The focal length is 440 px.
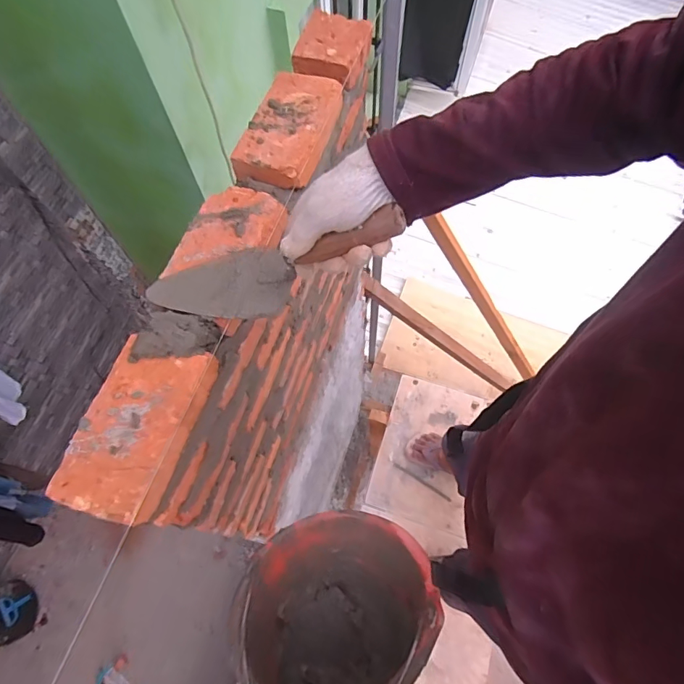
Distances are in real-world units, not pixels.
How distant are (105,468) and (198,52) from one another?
1.868 metres

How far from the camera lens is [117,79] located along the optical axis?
1289 mm

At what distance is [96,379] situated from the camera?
96.99 inches

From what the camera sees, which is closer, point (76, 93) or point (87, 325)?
point (76, 93)

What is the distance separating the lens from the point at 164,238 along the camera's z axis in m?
1.938

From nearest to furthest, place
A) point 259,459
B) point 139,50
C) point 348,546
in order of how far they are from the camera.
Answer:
point 348,546 < point 259,459 < point 139,50

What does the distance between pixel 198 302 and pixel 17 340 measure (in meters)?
1.887

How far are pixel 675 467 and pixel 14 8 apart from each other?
1.629m

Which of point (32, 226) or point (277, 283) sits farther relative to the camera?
point (32, 226)

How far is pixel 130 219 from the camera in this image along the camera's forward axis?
1890 millimetres

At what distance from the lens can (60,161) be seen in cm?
169.1

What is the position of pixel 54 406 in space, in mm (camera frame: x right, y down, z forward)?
(-1430, 319, 2213)

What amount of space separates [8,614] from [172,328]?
2.493 meters

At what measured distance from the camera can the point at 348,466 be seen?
2.425 m

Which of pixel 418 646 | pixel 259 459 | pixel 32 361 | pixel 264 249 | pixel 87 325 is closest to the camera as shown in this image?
pixel 418 646

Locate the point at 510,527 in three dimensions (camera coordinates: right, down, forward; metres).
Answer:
(0.110, 0.122, 0.292)

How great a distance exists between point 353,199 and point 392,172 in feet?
0.133

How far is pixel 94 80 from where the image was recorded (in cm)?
131.0

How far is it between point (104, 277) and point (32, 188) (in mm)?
641

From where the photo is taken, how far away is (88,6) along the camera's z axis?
1.100m

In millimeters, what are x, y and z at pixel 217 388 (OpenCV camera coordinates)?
(-152, 56, 543)

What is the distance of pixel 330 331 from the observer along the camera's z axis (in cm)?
109.4

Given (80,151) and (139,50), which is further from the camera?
(80,151)
